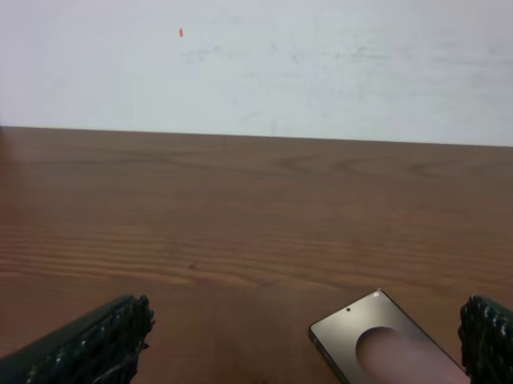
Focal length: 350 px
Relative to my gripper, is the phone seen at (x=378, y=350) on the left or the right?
Right.
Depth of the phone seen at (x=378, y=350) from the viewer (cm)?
About 25.9 cm.
